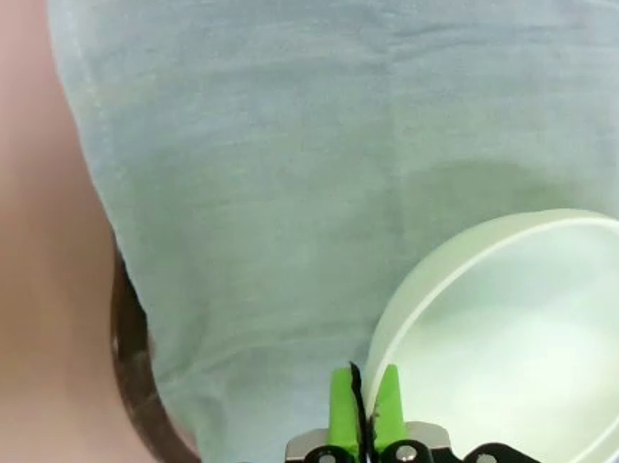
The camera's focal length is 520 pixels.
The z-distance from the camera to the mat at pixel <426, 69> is 15.7 cm.
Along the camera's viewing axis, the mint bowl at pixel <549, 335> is 16.9 cm out.
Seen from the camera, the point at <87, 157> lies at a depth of 15.3 cm.
